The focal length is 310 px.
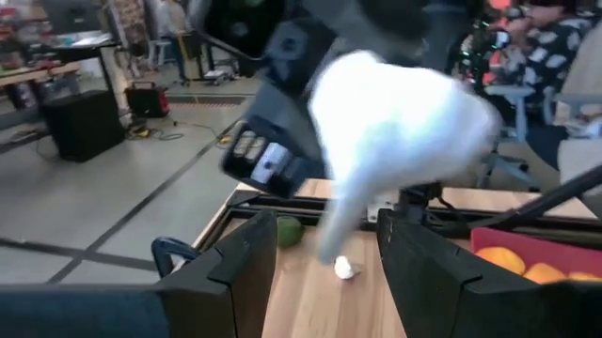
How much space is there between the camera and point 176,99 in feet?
16.318

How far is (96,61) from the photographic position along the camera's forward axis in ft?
12.176

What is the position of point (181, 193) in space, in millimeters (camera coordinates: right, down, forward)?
(-971, 178, 2422)

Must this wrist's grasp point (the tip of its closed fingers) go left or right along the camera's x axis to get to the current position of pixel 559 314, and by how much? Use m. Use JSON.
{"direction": "right", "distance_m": 0.024}

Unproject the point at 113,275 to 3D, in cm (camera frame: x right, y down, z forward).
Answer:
(-105.0, 57.7, 167.1)

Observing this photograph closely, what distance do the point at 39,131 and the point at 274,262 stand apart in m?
3.990

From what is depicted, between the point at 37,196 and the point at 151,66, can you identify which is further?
the point at 151,66

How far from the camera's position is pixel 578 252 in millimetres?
431

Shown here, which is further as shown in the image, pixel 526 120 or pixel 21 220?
pixel 21 220

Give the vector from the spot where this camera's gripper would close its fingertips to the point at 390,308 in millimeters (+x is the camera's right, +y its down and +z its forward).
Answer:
(117, 179, 327)

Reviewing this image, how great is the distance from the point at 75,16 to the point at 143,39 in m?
0.957

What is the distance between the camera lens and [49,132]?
3063 millimetres

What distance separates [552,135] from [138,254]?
2.556 m

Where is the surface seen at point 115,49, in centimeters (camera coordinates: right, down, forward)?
(-246.3, -160.8, 395.7)

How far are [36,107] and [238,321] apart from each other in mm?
3982

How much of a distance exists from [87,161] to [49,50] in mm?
1394

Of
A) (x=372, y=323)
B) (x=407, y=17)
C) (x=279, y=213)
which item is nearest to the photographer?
(x=407, y=17)

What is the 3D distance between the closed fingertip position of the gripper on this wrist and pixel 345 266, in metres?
0.398

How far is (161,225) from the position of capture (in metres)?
2.066

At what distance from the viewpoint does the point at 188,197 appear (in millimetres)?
2372

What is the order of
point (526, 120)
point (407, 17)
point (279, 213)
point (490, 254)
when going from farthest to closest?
point (526, 120), point (279, 213), point (490, 254), point (407, 17)

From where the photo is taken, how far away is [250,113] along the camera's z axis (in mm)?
167

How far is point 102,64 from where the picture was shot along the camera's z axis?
12.382ft

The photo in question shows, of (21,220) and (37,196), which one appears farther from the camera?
(37,196)

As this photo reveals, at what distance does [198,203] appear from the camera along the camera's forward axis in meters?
2.281

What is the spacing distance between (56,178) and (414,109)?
11.515 ft

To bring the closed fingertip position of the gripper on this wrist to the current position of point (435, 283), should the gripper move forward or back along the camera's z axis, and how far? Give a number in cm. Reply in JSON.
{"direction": "back", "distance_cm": 4.1}
